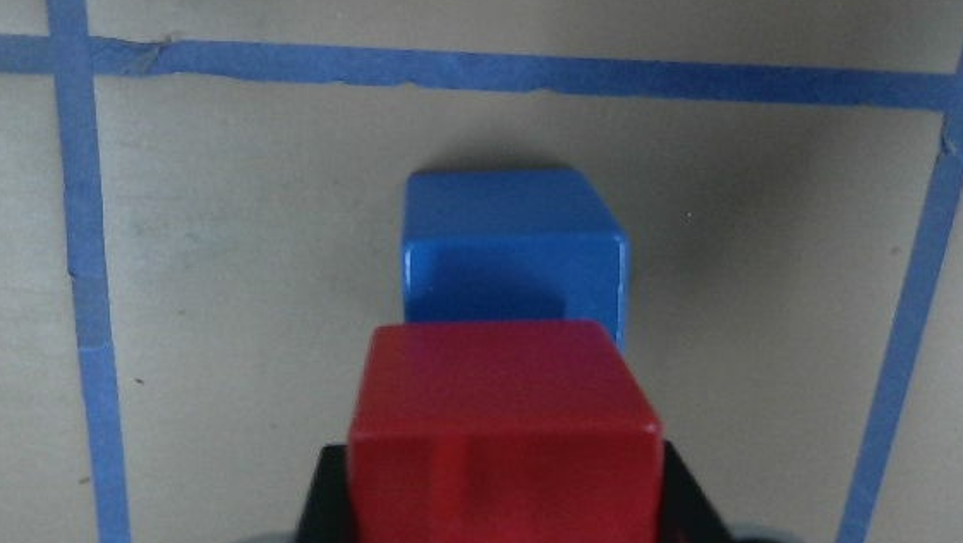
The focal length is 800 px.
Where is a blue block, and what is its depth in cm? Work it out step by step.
Pixel: (522, 244)
Edge pixels: (404, 240), (626, 260)
Apparent span = √((626 - 404)² + (260 - 240)²) = 223 px
True span ≈ 4.8 cm
Depth = focal length · true span / apparent span = 800 · 4.8 / 223 = 17.2 cm
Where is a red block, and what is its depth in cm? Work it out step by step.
Pixel: (507, 439)
Edge pixels: (351, 465), (661, 465)
Apparent span = 661 - 351 = 310 px
True span ≈ 5.0 cm
Depth = focal length · true span / apparent span = 800 · 5.0 / 310 = 12.9 cm
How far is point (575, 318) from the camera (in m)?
0.17
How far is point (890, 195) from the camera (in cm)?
22.0
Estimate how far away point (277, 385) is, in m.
0.23
